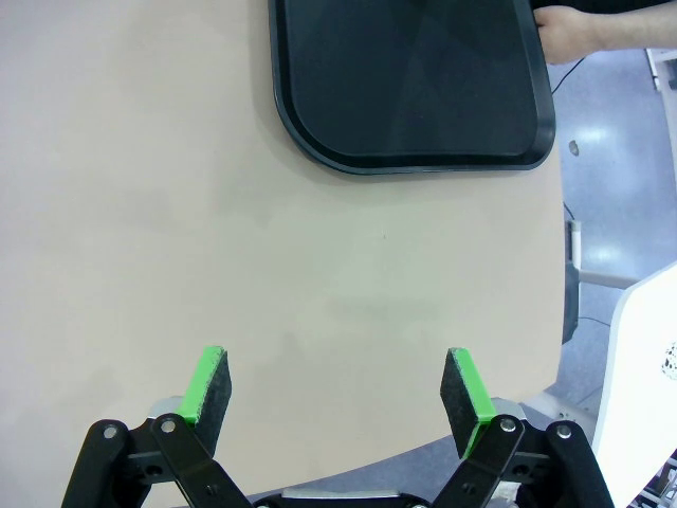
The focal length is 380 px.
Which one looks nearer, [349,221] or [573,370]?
[349,221]

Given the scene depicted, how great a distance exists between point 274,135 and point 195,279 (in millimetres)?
111

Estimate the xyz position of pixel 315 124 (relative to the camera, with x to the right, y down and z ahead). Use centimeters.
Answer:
(-1.7, -9.5, 25.1)

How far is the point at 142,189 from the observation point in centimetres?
22.3

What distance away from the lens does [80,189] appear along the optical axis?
209mm

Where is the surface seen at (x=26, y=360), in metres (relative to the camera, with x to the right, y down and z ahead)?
(-0.226, 0.070, 0.202)

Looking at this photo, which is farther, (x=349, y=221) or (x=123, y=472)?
(x=349, y=221)

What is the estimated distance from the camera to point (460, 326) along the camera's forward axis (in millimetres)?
318

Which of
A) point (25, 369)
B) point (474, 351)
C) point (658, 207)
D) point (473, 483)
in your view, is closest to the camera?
point (473, 483)

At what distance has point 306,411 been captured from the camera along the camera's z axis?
28.0cm

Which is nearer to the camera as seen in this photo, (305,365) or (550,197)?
(305,365)

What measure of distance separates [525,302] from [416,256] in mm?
138

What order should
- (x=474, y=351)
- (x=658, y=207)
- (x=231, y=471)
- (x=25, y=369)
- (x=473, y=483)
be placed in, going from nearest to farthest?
(x=473, y=483)
(x=25, y=369)
(x=231, y=471)
(x=474, y=351)
(x=658, y=207)

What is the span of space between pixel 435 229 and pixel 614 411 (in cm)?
47.7

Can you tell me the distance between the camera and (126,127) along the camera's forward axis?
0.703 ft

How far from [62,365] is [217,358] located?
7.36 inches

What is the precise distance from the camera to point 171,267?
236mm

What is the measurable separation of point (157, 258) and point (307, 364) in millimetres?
131

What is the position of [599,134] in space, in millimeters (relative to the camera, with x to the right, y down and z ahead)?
(1399, -690, 1641)

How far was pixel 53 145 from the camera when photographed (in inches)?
7.76

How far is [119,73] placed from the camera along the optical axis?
0.21 metres

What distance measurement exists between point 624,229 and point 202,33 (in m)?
2.35

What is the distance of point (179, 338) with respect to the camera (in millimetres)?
242
